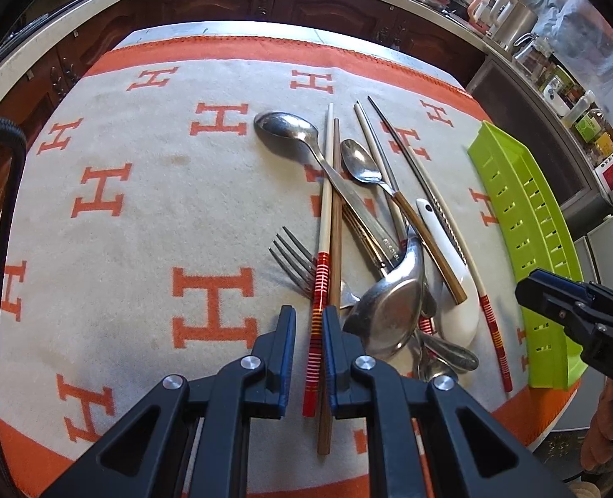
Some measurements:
How far does the camera sit from point x=417, y=337? (in centimeters) Roughly is fine. Spell it out. Answer: Fifteen centimetres
What's the distance to point x=506, y=361 from the camera position? (in centimeters) Roughly is fine. Spell it out. Answer: Sixteen centimetres
Give the pixel coordinates of a brown wooden chopstick. Answer: x=335, y=216
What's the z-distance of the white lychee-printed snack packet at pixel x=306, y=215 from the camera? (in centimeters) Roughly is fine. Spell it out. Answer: No white lychee-printed snack packet in view
How long would a straight line from the orange-and-white cloth at pixel x=121, y=249 to point x=344, y=421 be? (in centimeters) Roughly is fine. Spell it out. Answer: Seventeen centimetres
